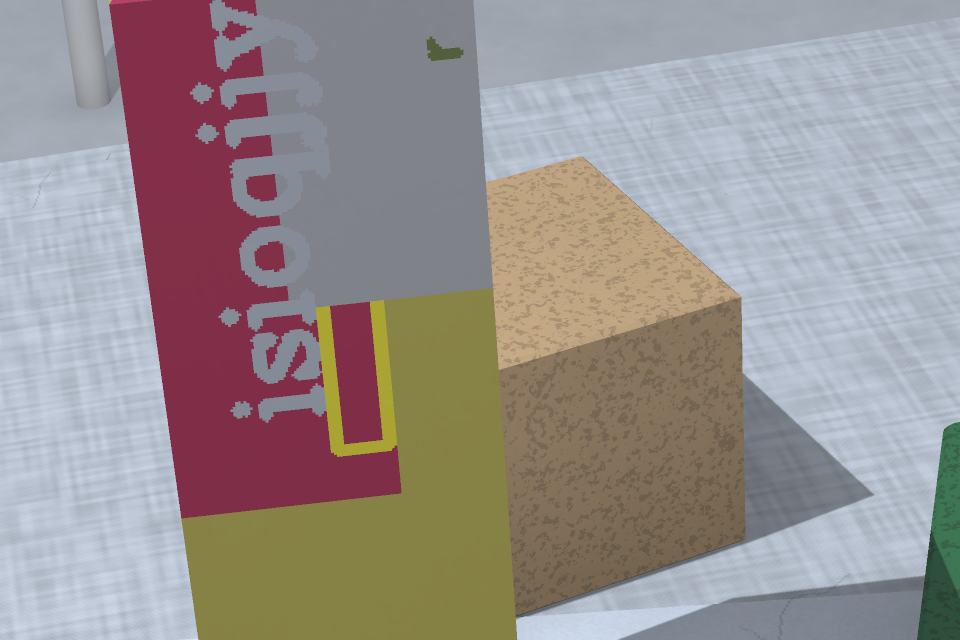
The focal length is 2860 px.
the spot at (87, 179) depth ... 27 in
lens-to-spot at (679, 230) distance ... 25 in
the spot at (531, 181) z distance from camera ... 22 in
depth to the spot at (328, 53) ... 13 in
